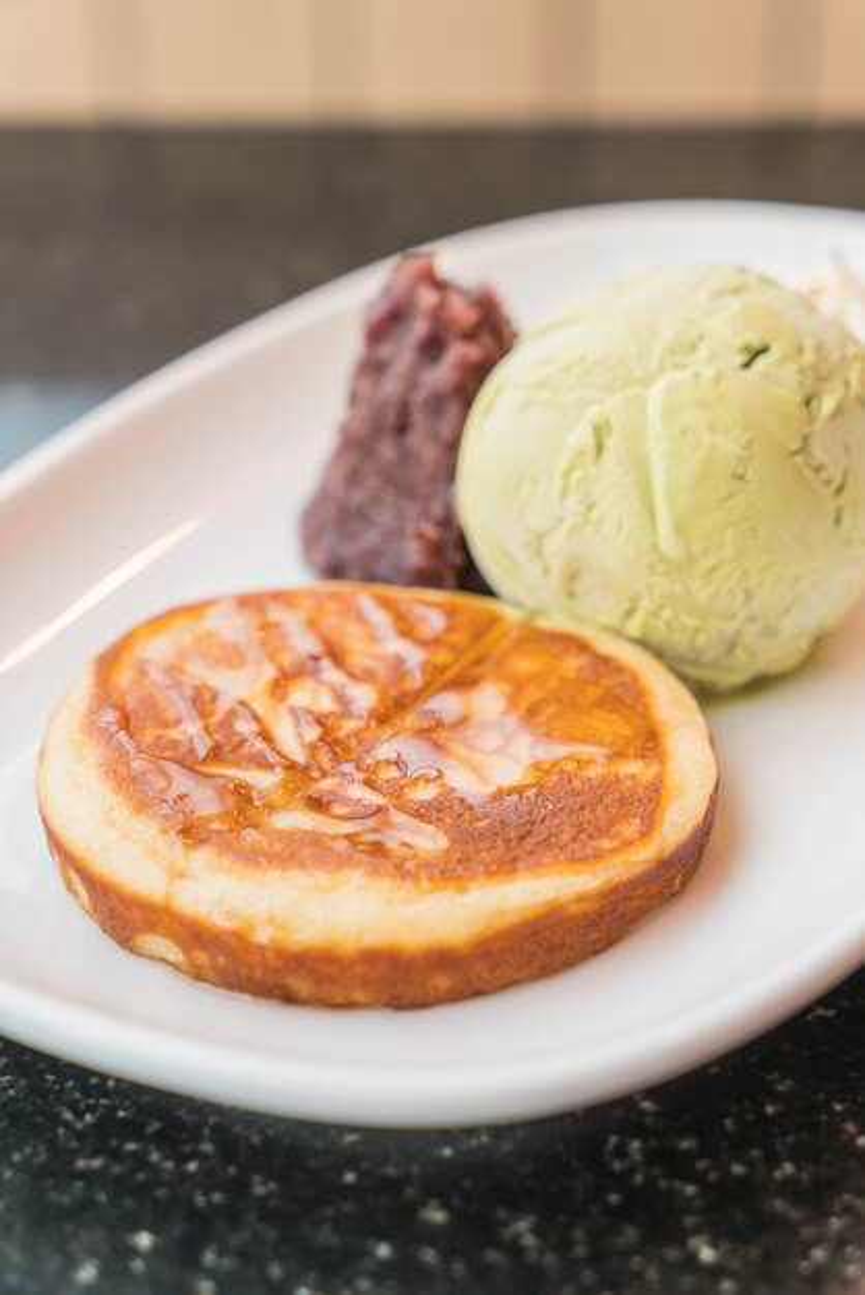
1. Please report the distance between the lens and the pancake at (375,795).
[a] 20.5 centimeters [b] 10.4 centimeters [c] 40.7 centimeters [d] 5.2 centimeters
c
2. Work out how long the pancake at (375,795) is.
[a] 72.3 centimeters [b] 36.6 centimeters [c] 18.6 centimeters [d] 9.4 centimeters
d
